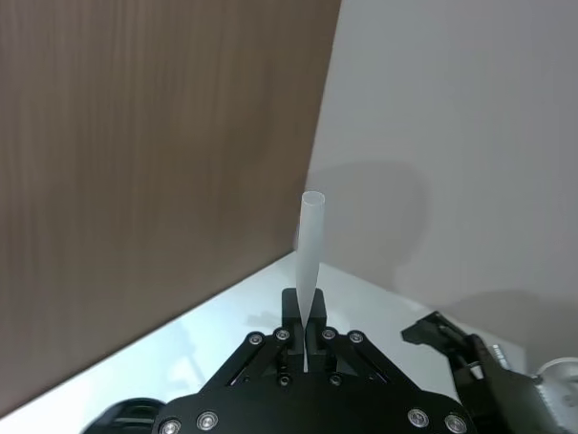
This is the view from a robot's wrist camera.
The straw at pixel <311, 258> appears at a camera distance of 15.7 cm.
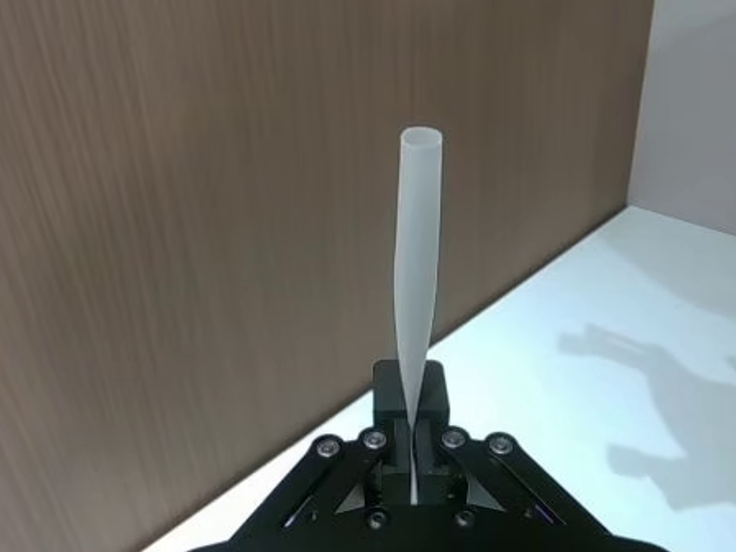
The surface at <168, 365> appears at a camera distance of 37.5 cm.
